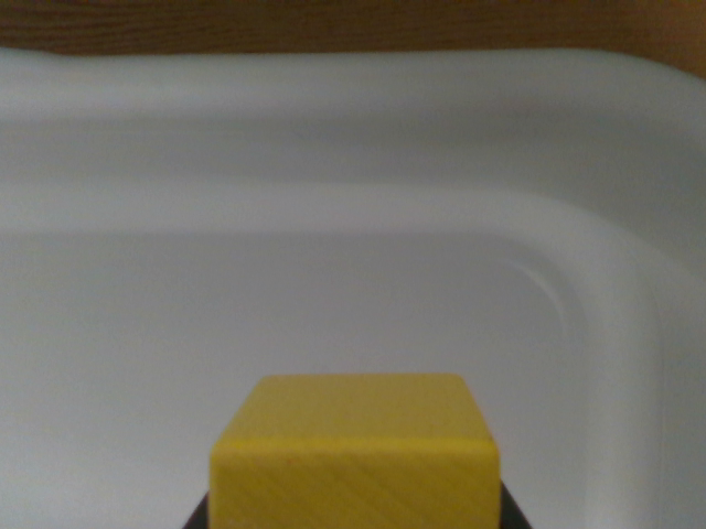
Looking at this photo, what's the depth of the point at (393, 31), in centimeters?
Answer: Roughly 30.0 cm.
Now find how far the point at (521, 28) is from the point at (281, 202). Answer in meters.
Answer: Estimated: 0.129 m.
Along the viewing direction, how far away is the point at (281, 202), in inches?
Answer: The point at (281, 202) sits about 11.5 in away.
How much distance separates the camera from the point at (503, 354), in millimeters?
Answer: Depth: 294 mm.
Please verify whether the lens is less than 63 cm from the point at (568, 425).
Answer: Yes.
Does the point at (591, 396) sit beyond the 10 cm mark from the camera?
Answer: Yes.
